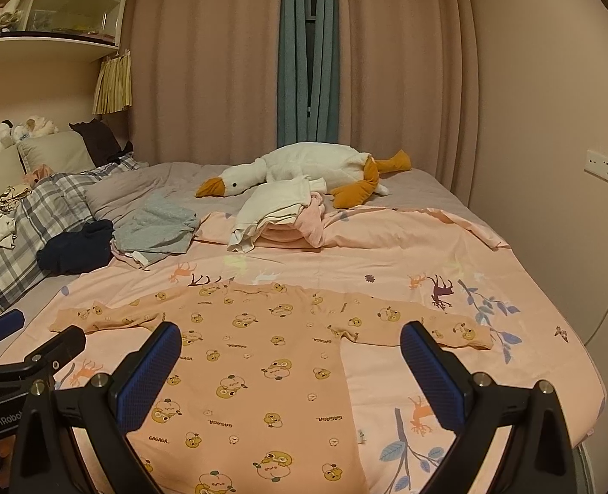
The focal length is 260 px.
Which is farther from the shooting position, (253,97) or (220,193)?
(253,97)

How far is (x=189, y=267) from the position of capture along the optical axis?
2.135 feet

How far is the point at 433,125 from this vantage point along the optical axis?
1323mm

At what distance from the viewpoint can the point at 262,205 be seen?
749 millimetres

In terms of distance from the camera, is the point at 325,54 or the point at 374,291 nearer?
the point at 374,291

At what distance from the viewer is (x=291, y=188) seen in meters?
0.771

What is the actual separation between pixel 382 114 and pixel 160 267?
1358 millimetres

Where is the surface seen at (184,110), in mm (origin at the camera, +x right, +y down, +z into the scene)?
(-745, -860, 1363)

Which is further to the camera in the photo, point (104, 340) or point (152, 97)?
point (152, 97)

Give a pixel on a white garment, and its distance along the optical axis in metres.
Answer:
[271,205], 0.732 metres

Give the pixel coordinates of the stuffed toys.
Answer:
(19,134)

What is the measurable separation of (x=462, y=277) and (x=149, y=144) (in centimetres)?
184.5

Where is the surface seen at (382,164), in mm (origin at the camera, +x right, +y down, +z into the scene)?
(389, -405, 1206)

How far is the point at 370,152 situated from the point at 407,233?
2.768ft

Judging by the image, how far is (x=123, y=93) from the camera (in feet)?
3.679

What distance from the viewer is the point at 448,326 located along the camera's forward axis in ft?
1.543

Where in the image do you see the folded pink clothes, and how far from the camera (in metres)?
[289, 230], 0.741 metres

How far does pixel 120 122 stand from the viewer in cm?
133.1

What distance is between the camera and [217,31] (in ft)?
3.669

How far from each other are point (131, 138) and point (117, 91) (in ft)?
1.198
